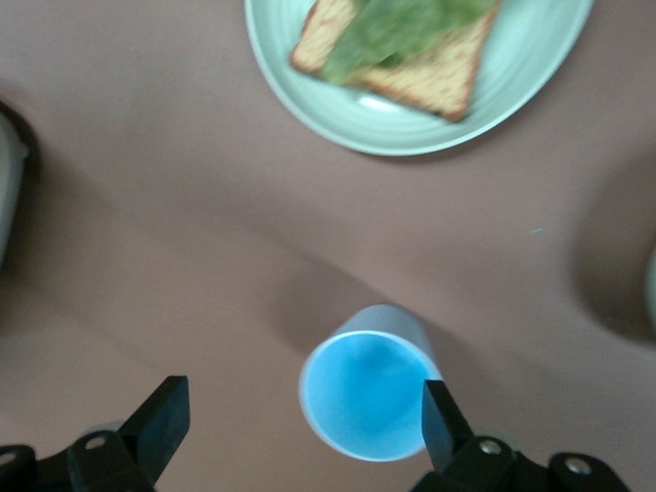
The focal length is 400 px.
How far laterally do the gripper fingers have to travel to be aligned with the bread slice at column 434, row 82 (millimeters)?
Right 71mm.
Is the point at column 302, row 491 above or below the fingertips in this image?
Below.
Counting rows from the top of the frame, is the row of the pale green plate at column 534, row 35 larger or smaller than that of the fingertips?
Smaller.
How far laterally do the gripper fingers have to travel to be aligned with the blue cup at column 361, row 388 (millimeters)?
Right 31mm.
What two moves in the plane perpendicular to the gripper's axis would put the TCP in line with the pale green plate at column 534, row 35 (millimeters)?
Right 129mm; up 182mm.
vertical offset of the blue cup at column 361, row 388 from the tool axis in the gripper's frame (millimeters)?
Down 45mm.
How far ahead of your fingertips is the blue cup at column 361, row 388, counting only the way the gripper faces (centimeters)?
11.2cm.
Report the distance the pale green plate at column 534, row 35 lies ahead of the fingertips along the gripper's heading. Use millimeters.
83mm.
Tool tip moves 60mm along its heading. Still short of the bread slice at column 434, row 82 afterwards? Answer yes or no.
Yes.
